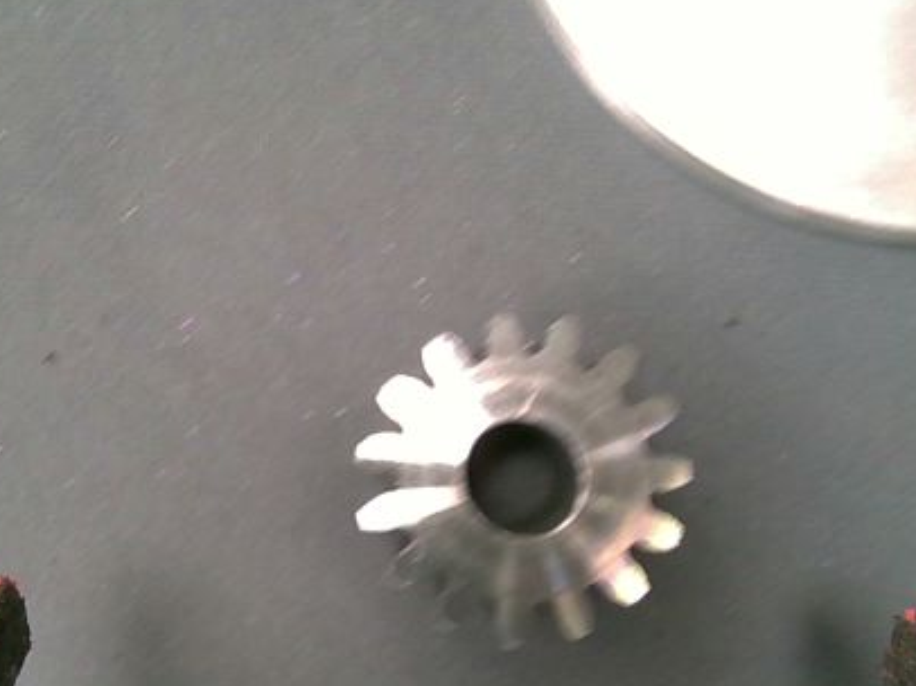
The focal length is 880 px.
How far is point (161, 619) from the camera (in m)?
0.13
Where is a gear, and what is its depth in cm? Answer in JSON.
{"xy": [522, 461], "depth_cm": 13.0}
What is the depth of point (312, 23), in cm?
13.9
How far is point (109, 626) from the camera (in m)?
0.13
